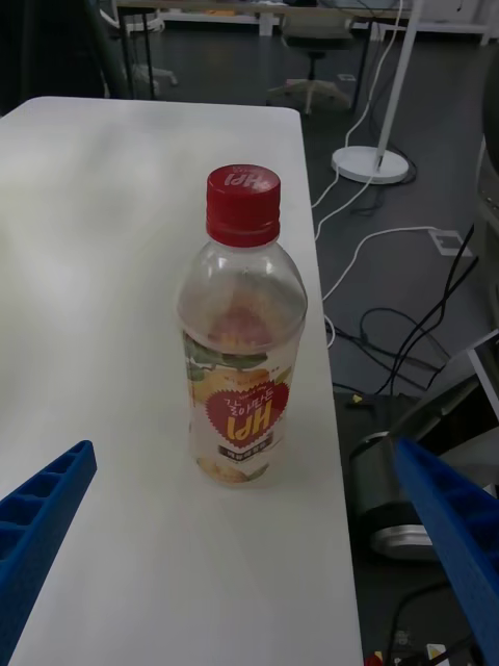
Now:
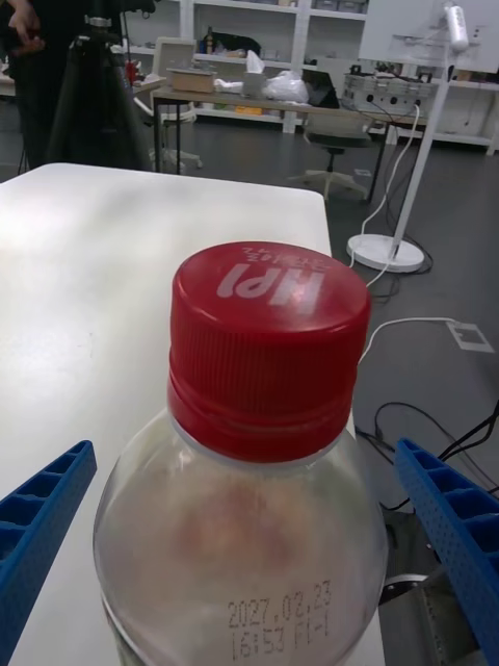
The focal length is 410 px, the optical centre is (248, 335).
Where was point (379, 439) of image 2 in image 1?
[364, 341]
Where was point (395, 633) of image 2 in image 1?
[369, 469]
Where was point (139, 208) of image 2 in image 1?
[129, 138]
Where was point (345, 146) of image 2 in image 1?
[326, 48]
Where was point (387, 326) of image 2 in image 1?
[372, 237]
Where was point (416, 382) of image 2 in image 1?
[398, 288]
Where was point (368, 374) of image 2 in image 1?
[353, 284]
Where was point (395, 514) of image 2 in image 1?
[376, 397]
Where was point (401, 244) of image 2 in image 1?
[385, 154]
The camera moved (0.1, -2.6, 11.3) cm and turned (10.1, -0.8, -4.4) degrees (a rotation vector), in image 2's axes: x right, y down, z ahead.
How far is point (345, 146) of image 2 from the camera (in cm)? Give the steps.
Same point in image 1: (326, 48)
Lens distortion: small
With the camera's turn undone = (326, 48) rotated by (-10.1, 0.8, 4.4) degrees = (341, 150)
Disparity in x = 341 - 345 = -4 px, too small to triangulate
Estimated depth ≈ 307.3 cm
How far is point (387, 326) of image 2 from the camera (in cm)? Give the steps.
Same point in image 1: (372, 237)
Lens distortion: small
With the camera's turn undone = (372, 237) rotated by (-10.1, 0.8, 4.4) degrees = (380, 320)
Disparity in x = 380 - 387 = -7 px, too small to triangulate
Estimated depth ≈ 185.3 cm
